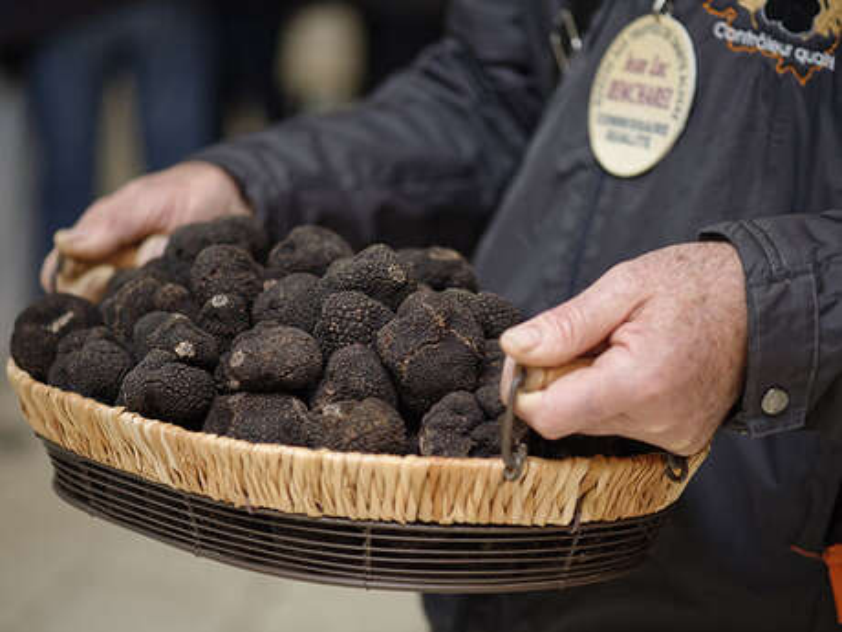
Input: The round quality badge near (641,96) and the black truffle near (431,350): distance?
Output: Roughly 0.265 meters
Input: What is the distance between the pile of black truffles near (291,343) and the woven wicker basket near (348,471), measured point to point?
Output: Roughly 0.116 meters
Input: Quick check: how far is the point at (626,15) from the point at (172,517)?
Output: Roughly 0.464 meters
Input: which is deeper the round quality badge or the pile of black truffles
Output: The round quality badge
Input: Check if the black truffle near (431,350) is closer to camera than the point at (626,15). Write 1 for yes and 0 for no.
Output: 1
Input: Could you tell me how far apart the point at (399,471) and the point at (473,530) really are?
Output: Roughly 0.054 meters
